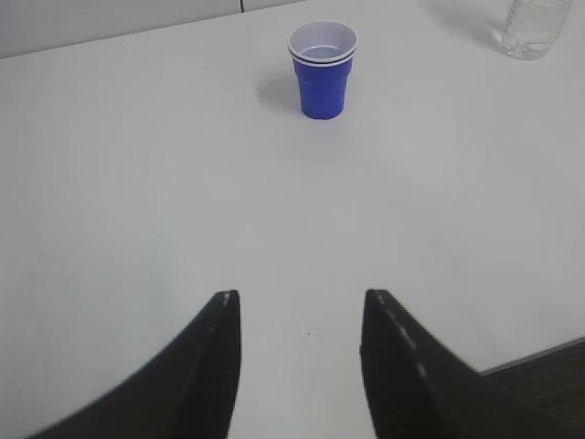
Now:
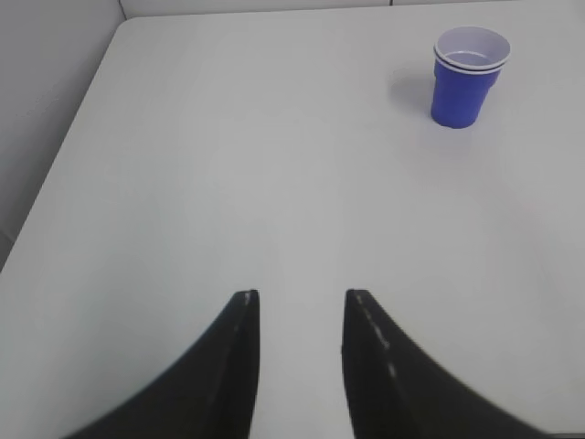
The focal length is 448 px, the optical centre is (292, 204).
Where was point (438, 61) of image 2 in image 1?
[295, 60]
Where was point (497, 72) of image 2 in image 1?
[350, 60]
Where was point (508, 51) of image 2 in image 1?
[355, 39]
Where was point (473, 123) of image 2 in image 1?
[341, 111]
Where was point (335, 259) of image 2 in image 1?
[241, 272]
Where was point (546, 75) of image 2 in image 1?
[394, 55]
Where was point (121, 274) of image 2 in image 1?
[9, 353]
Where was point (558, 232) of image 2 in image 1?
[434, 195]
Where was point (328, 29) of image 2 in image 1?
[185, 45]
